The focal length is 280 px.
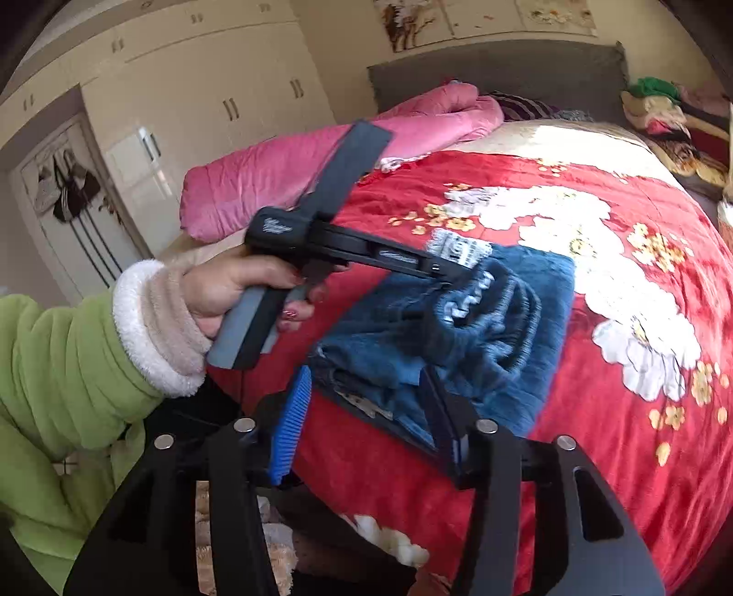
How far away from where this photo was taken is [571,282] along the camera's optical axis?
20.0 centimetres

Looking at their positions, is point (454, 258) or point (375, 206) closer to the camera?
point (454, 258)

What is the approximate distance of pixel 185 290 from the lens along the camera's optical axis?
17.4cm

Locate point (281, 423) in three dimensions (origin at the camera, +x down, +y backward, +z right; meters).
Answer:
(0.039, -0.081, -0.026)

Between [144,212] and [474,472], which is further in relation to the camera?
[144,212]

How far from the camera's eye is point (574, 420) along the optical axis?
140 millimetres

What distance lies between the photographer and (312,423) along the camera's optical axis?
21.5cm

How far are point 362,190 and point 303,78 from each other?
8.799ft

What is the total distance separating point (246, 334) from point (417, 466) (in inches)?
5.78

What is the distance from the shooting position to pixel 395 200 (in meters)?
0.463

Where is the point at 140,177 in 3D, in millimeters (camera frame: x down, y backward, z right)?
(-961, -1505, -1733)

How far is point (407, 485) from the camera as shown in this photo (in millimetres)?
154

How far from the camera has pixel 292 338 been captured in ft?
0.916

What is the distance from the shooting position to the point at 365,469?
0.174 metres

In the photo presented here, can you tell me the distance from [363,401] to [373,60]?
2.871 m

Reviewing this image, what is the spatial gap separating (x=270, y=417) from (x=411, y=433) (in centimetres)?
10.5

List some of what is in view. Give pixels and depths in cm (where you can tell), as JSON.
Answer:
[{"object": "grey headboard", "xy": [495, 77], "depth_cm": 131.9}, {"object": "pants", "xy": [504, 330], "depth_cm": 16.7}, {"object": "pink quilt", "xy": [317, 162]}]

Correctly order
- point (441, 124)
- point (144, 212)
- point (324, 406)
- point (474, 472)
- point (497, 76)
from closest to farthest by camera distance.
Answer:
point (474, 472), point (324, 406), point (441, 124), point (497, 76), point (144, 212)
